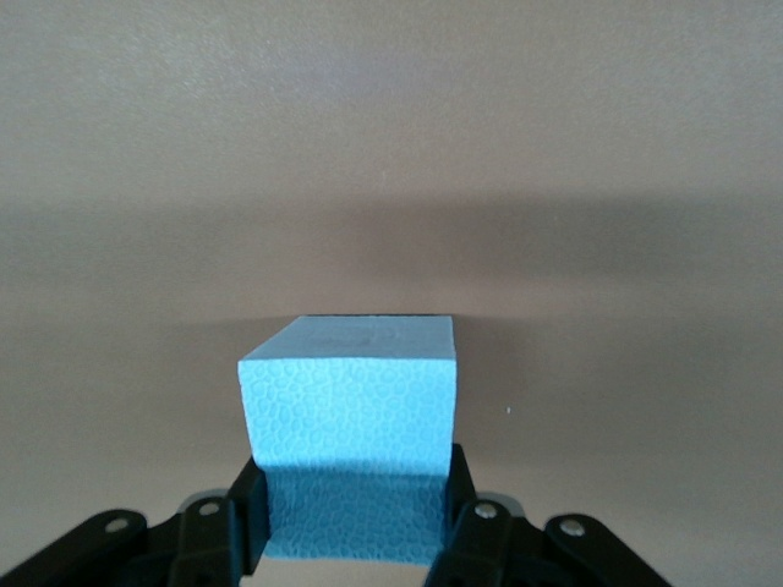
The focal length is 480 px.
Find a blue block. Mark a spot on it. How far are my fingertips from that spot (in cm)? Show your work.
Where the fingertips would meet: pixel (363, 467), depth ≈ 16.4 cm
Blue block: pixel (349, 396), depth ≈ 13.0 cm
Forward = object depth − fingertip depth = 13.0 − 16.4 = -3.4 cm
Right of the fingertips ≈ -0.2 cm
Down from the fingertips ≈ -3.2 cm
Distance = √(forward² + right² + down²) = √((-3.4)² + (-0.2)² + (-3.2)²) = 4.7 cm
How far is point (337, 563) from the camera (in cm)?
22.8
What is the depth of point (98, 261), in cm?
18.6
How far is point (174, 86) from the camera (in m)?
0.166
